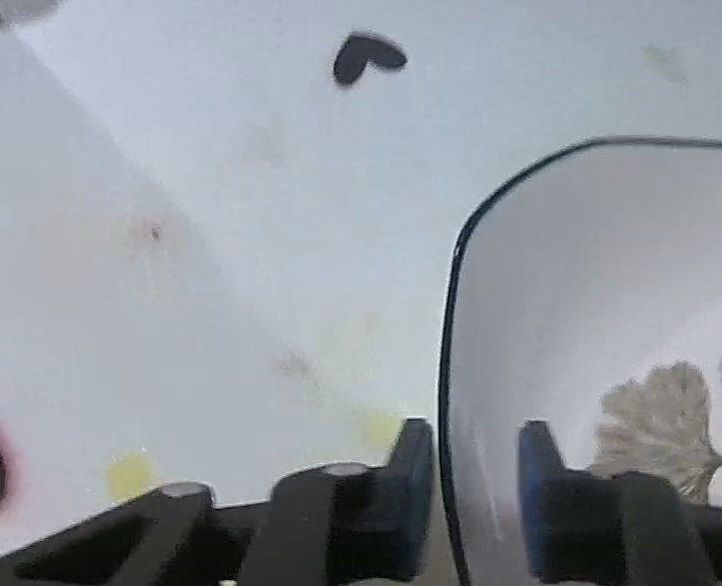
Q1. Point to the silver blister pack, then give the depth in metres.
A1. This photo doesn't show any silver blister pack.

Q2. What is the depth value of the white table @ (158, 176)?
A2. Around 0.244 meters

